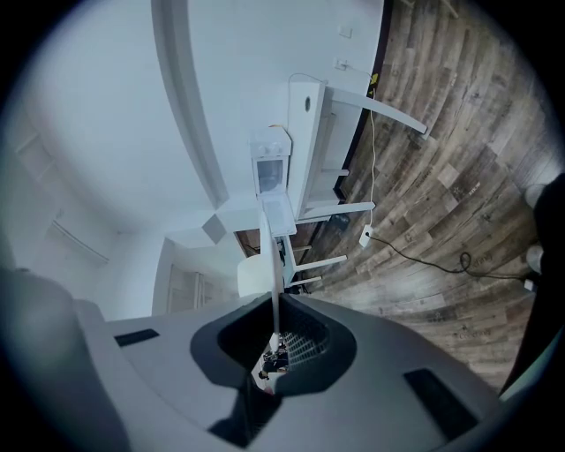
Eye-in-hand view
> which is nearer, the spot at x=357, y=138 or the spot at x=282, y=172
spot at x=282, y=172
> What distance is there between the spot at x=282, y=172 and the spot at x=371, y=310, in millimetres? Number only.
1664
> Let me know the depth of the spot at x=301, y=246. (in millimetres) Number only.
2916
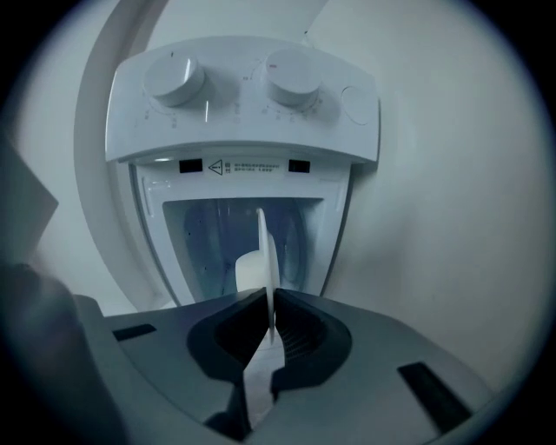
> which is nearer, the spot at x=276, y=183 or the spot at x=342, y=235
spot at x=276, y=183
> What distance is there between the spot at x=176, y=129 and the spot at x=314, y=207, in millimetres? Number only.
154
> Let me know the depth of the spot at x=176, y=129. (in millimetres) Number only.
61
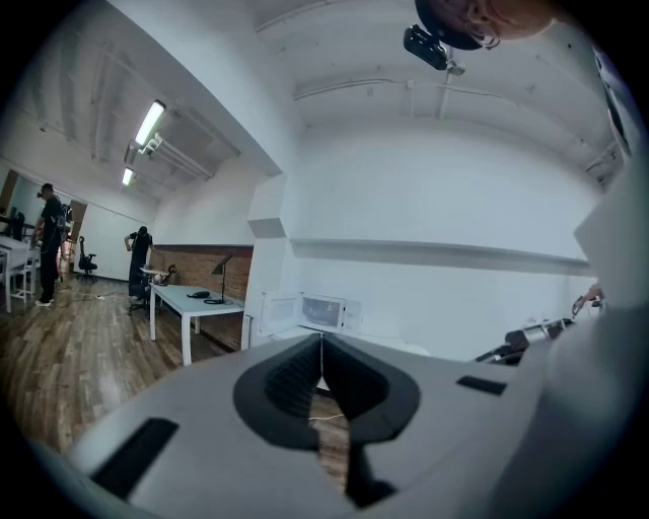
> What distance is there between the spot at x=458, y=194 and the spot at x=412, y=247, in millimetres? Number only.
640
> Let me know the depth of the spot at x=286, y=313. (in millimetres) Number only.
949
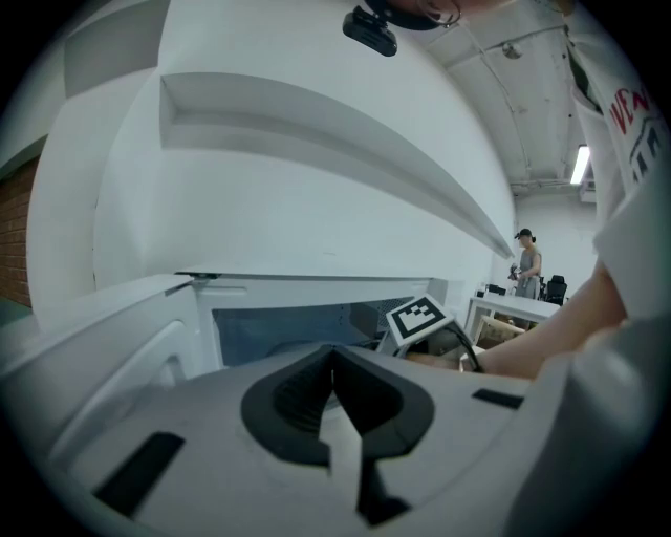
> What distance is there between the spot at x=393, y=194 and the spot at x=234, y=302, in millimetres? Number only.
719
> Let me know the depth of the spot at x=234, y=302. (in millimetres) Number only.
126
